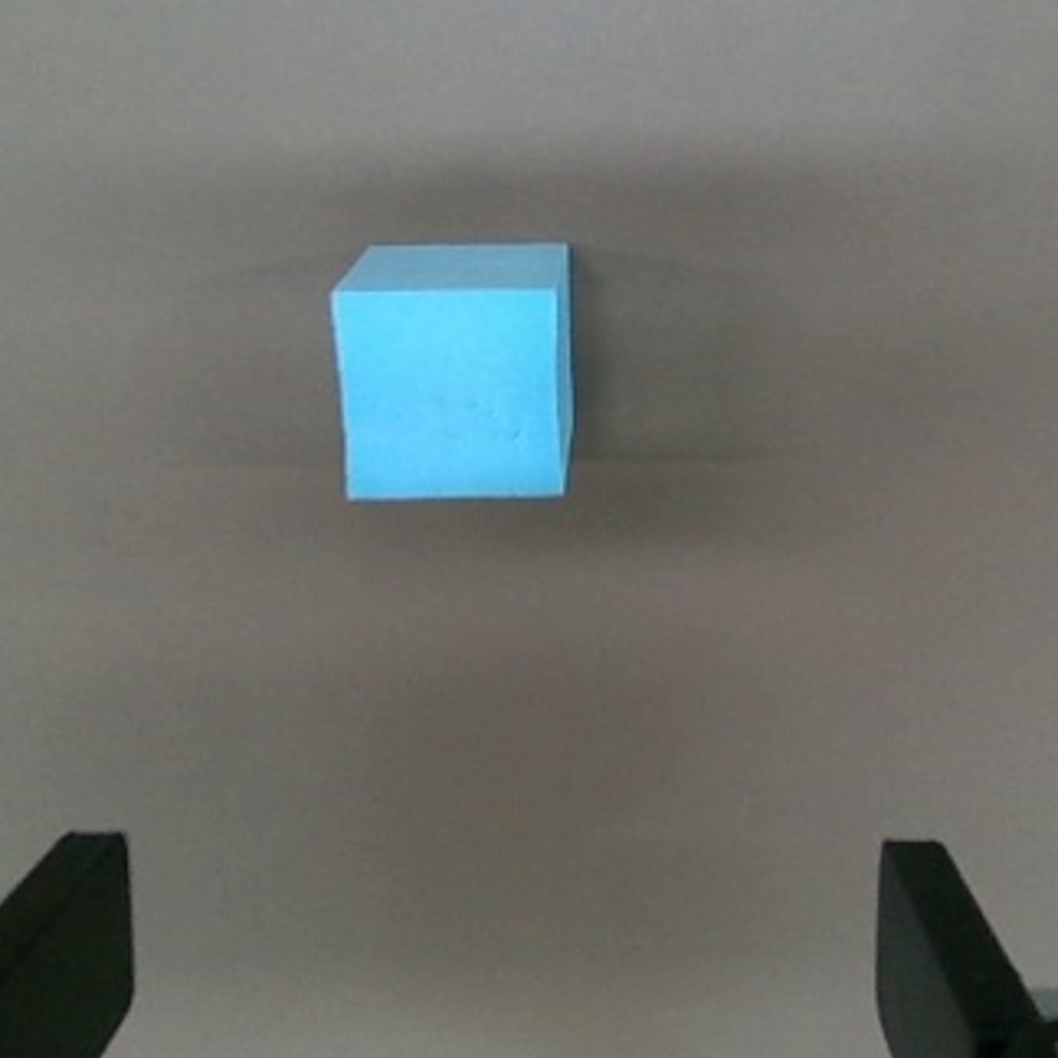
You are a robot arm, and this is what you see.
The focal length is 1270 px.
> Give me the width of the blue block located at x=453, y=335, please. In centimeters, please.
roughly 6.1 centimeters
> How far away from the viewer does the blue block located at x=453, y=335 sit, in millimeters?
roughly 337 millimeters
